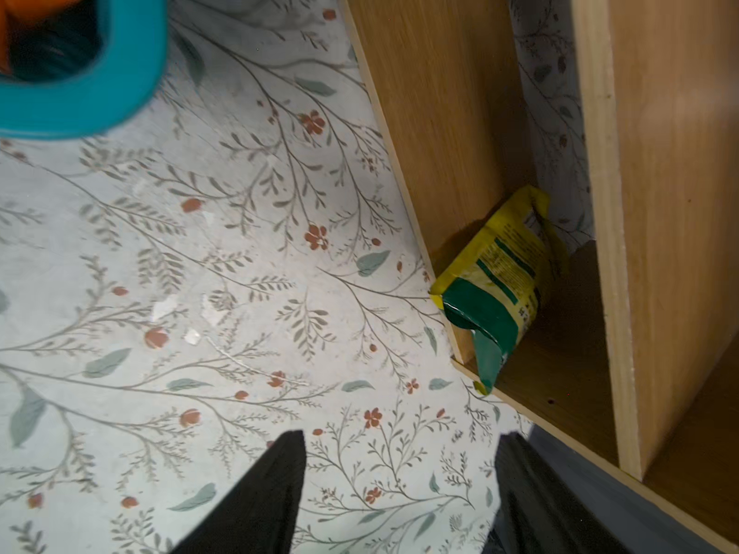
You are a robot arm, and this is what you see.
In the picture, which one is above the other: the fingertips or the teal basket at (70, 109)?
The teal basket at (70, 109).
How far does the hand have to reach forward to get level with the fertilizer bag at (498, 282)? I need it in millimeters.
168mm.
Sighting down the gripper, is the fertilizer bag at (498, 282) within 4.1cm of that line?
No.
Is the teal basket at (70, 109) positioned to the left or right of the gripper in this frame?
Left.
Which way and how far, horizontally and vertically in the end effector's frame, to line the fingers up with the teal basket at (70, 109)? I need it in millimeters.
Left 95mm / up 87mm.
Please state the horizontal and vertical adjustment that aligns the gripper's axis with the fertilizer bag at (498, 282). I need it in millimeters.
Right 75mm / down 36mm.
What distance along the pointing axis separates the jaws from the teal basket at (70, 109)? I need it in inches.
1.3in.
